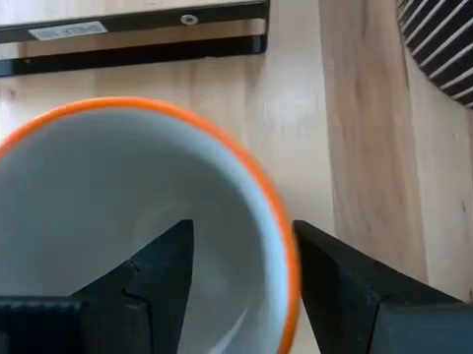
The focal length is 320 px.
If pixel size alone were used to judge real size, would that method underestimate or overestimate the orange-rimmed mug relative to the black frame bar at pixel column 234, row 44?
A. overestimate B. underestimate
A. overestimate
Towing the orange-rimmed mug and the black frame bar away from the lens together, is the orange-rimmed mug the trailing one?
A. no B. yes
B. yes
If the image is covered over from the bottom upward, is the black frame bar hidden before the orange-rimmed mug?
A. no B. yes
A. no
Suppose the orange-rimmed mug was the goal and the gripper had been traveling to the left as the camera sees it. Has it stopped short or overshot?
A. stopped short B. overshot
A. stopped short
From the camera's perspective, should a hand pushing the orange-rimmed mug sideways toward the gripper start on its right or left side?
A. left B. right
A. left
